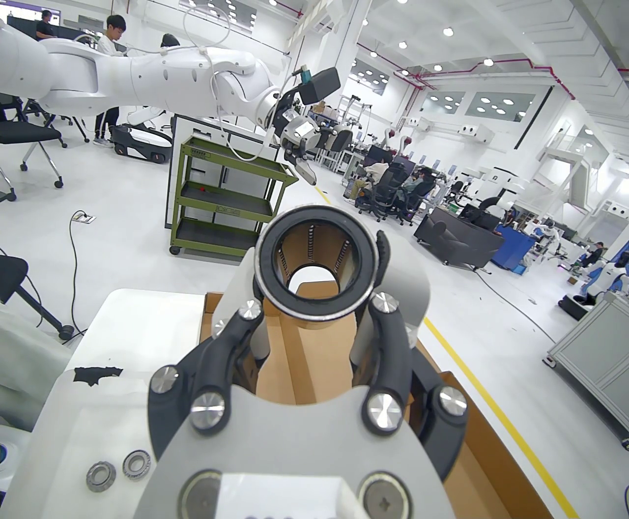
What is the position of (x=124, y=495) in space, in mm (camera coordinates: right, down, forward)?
(-257, 342, 294)

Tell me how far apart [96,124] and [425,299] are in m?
4.174

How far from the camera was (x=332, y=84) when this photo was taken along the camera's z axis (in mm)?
363

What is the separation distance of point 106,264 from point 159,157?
213.0cm

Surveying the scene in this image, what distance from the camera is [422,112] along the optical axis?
6449 millimetres

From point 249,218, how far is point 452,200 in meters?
3.735

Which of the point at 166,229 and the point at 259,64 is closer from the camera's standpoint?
the point at 259,64

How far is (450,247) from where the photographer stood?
122.13 inches

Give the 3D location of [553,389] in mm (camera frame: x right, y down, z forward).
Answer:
(2042, 1133, 1757)

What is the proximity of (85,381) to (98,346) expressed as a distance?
0.483 feet

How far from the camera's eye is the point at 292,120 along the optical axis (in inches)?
16.71

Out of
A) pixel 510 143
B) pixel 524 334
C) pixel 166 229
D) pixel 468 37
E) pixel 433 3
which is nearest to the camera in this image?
pixel 166 229

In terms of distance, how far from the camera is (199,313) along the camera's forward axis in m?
0.596

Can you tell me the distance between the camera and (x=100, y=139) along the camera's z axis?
2.872 metres

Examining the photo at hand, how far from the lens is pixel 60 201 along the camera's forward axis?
172.1cm

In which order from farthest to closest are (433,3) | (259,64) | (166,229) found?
(433,3), (166,229), (259,64)

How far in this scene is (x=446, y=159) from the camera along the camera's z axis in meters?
6.126

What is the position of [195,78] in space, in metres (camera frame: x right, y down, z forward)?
(-0.196, -0.302, 0.395)

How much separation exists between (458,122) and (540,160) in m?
2.211

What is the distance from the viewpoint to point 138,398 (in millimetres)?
384

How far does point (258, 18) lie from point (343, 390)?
8037mm

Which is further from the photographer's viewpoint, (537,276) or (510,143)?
(510,143)

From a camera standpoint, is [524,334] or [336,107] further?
[336,107]
